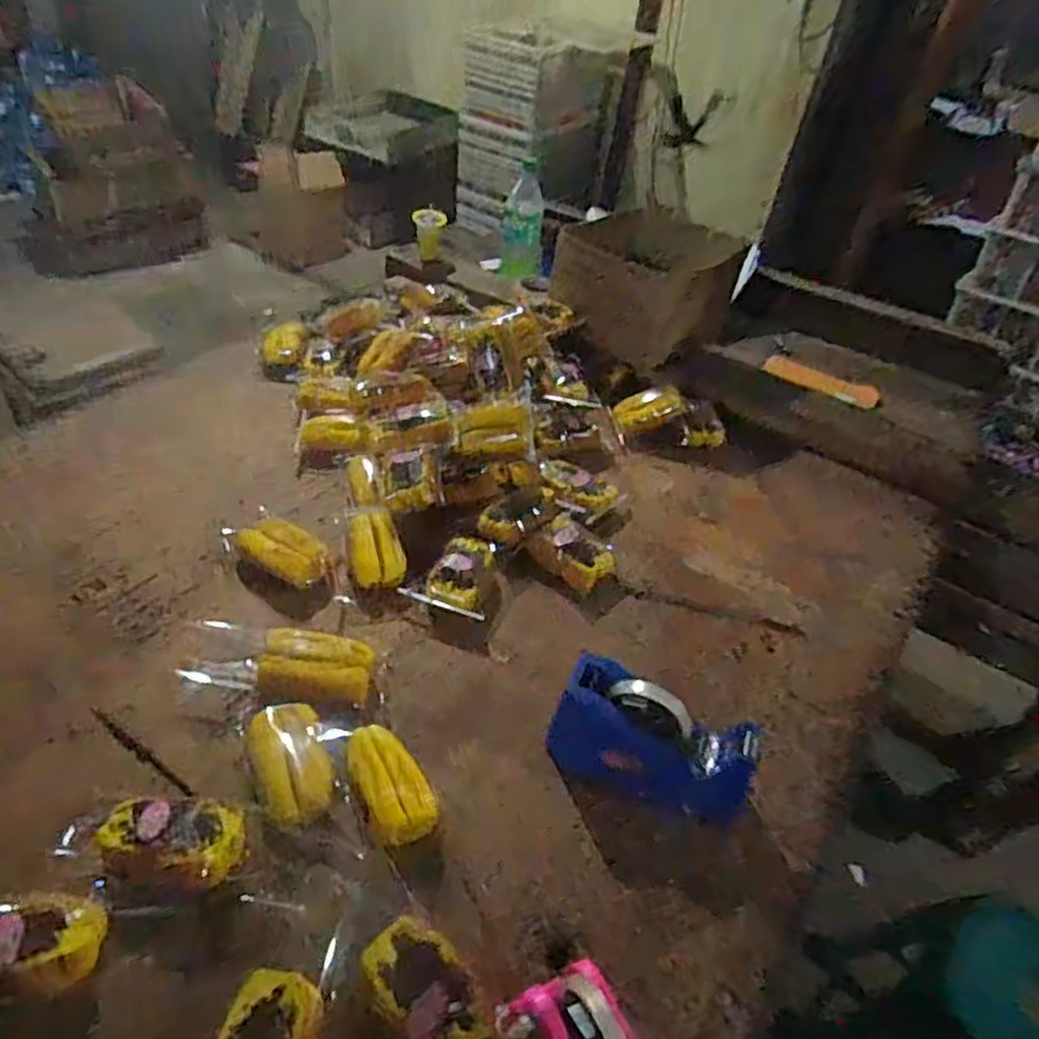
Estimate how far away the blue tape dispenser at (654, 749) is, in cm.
72.2
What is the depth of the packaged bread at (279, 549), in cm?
93.2
